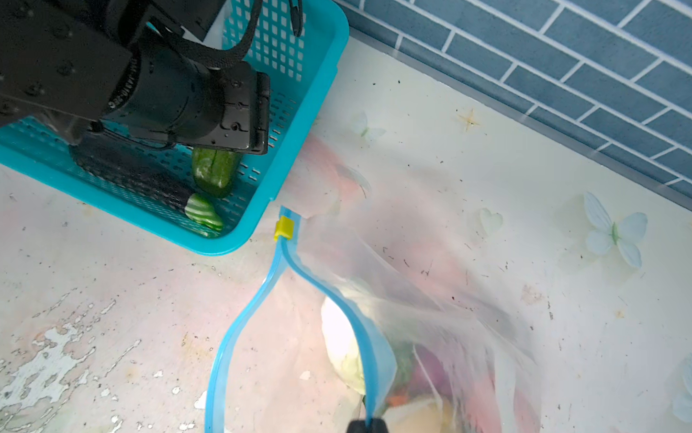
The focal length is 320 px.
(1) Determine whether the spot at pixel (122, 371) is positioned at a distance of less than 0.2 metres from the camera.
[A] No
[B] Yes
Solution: A
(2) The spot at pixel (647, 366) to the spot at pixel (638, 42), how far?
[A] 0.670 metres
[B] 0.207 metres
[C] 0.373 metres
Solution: C
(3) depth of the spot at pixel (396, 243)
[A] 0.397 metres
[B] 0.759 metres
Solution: A
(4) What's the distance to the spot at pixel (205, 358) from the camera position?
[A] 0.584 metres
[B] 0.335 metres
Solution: B
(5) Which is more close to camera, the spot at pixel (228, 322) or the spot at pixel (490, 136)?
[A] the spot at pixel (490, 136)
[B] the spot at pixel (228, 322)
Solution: B
